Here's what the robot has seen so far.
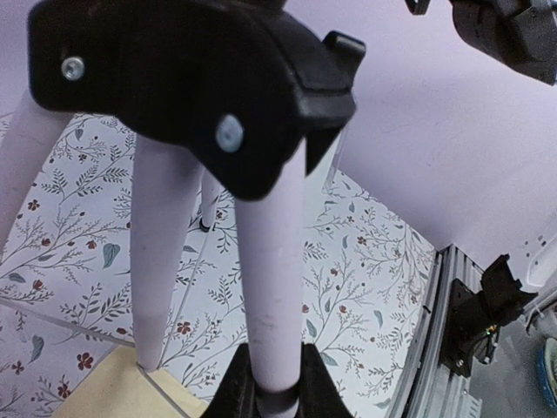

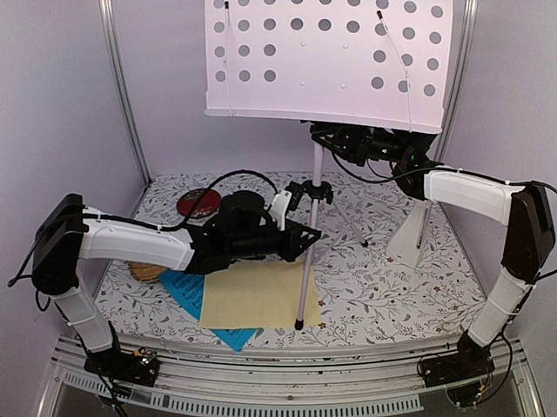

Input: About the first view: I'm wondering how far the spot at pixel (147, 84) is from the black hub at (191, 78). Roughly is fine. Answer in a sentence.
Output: Between the black hub at (191, 78) and the spot at pixel (147, 84), the distance is 8 mm.
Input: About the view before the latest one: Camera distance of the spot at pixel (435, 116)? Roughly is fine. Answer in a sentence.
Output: Along the camera's viewing axis, the spot at pixel (435, 116) is 501 mm out.
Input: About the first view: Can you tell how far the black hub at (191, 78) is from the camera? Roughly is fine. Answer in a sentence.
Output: Along the camera's viewing axis, the black hub at (191, 78) is 45 mm out.
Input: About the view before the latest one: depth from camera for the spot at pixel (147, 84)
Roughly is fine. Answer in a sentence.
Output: From where the picture was taken, the spot at pixel (147, 84) is about 46 mm away.
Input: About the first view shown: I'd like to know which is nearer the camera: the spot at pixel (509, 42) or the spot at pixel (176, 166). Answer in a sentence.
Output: Of the two, the spot at pixel (509, 42) and the spot at pixel (176, 166), the one nearest the camera is the spot at pixel (176, 166).
